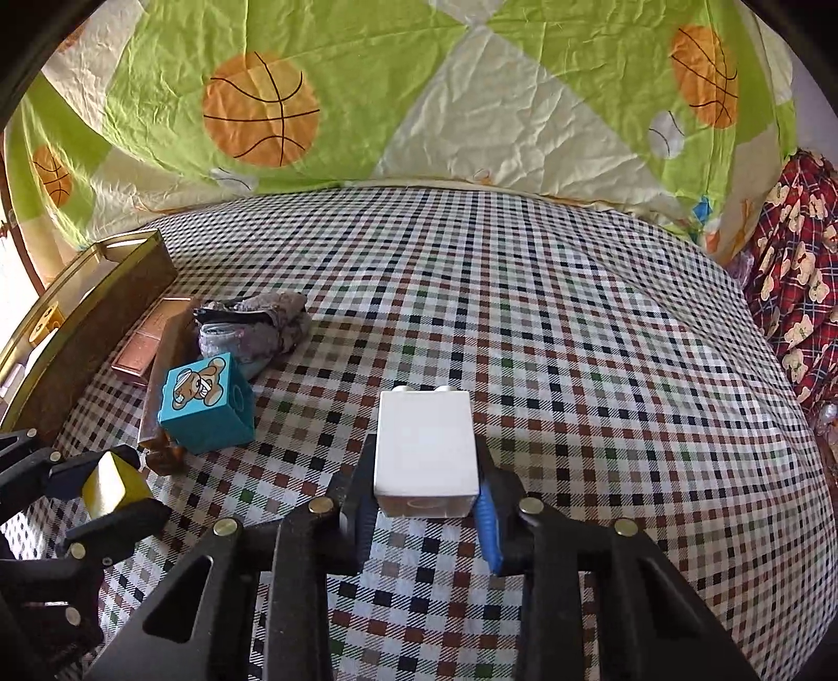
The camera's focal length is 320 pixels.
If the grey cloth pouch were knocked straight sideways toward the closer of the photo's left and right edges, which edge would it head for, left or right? left
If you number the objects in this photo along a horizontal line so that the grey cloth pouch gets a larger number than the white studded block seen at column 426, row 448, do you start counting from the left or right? right
